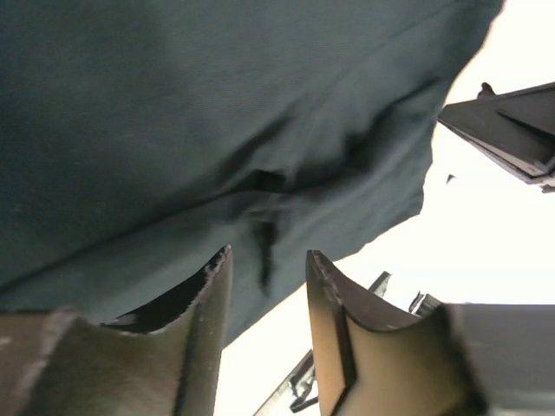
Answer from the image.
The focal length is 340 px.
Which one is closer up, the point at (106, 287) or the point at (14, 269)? The point at (14, 269), I think.
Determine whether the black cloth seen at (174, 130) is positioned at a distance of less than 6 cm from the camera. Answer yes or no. no
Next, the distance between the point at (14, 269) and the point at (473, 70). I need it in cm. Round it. Estimated: 39 cm.
